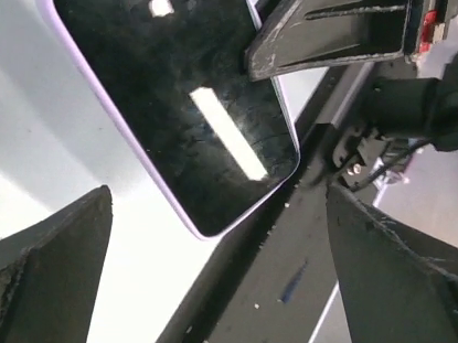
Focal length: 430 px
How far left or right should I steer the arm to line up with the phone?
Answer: left: 0.8 inches
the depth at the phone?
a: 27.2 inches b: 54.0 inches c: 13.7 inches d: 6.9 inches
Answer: d
